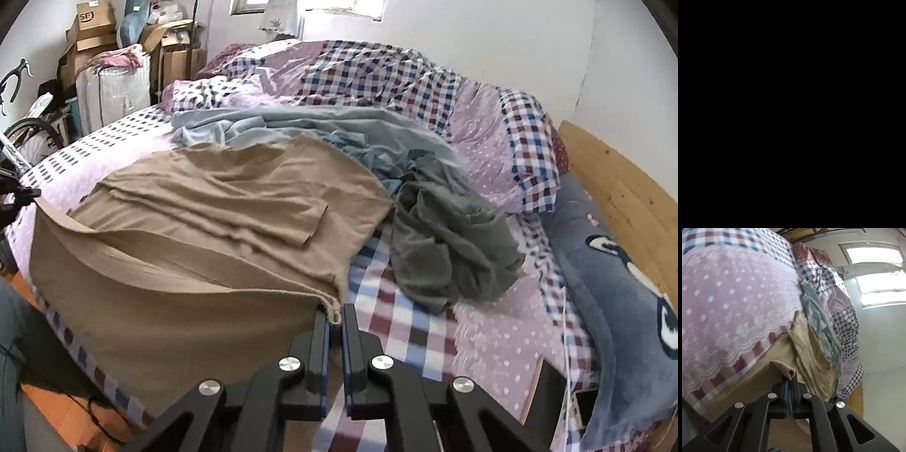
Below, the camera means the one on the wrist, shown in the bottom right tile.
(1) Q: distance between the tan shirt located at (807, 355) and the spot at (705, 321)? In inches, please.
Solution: About 12.2 in apart.
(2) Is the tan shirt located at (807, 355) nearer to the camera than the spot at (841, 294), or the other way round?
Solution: Pretty sure it's the tan shirt located at (807, 355).
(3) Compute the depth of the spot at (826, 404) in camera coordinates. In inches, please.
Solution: I'd estimate 2.8 in.
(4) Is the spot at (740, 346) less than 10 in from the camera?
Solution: Yes.
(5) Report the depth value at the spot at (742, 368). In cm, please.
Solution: About 16.2 cm from the camera.
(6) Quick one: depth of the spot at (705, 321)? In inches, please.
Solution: Around 4.5 in.
